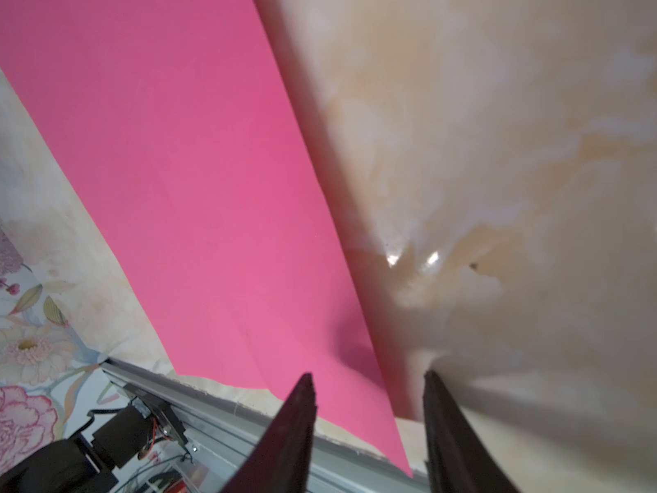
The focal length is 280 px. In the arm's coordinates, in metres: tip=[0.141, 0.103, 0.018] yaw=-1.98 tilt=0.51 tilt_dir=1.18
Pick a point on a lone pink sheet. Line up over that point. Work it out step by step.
Lone pink sheet: at (187, 178)
Spot straight below the gripper: (388, 361)
Error right in the picture ≈ -0.088 m
Error up in the picture ≈ 0.058 m
Picture right, in the arm's axes = (cos(yaw), sin(yaw)) = (cos(-1.98), sin(-1.98)) = (-0.398, -0.917)
Picture up, in the arm's axes = (-sin(yaw), cos(yaw)) = (0.917, -0.398)
Move = error right × picture right + error up × picture up = -0.088 × (-0.398, -0.917) + 0.058 × (0.917, -0.398) = (0.088, 0.058) m
Goal = tip + move = (0.141, 0.103) + (0.088, 0.058) = (0.229, 0.161) m
Length of the move = √(0.088² + 0.058²) = 0.105 m
Already lined up (within 0.02 m)? 0.105 ≥ 0.02, so no
